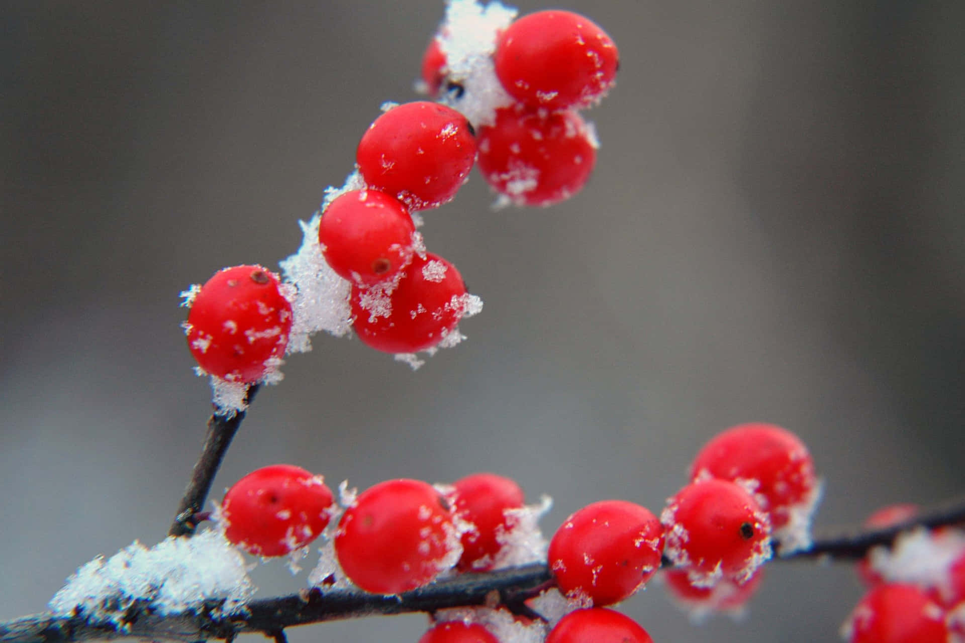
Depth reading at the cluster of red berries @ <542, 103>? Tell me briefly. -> Somewhere near 0.054 metres.
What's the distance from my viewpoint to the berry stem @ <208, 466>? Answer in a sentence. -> The depth is 0.050 metres.
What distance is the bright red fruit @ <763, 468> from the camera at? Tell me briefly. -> 0.061 metres or so.
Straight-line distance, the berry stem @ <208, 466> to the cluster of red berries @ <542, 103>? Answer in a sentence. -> That's roughly 0.029 metres.
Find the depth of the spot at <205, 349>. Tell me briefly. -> Approximately 0.046 metres.
